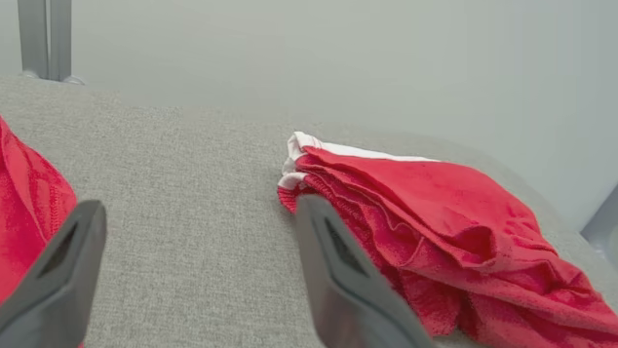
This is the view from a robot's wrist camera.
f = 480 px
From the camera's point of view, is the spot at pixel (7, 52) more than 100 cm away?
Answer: No.
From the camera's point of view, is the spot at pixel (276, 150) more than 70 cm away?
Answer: No.
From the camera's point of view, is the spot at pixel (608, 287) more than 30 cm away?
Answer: Yes.
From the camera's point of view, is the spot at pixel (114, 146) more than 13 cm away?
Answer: Yes.
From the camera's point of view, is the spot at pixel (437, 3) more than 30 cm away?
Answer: Yes.
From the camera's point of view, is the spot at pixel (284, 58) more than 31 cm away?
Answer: Yes.
